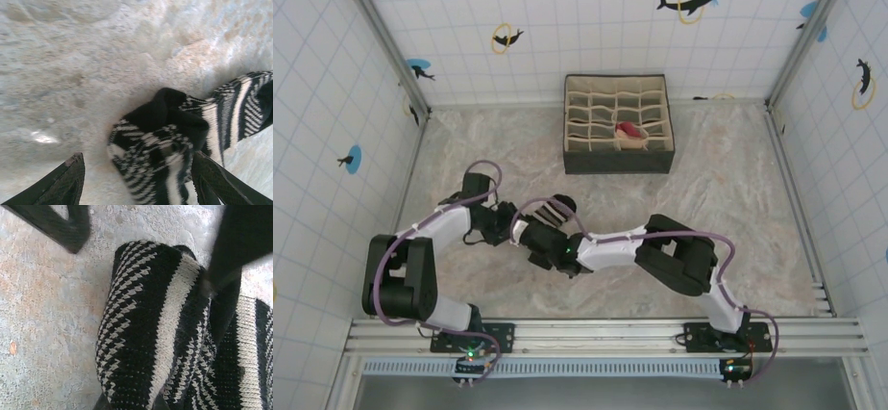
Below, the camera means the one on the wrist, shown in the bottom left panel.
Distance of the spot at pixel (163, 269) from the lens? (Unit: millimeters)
92mm
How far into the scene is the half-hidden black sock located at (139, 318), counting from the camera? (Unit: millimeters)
85mm
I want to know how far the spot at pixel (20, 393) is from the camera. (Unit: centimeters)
9.2cm
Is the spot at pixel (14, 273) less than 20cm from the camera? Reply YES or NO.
YES
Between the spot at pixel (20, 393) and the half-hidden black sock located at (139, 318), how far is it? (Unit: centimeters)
6.0cm
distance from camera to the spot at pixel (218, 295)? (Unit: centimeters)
10.5cm
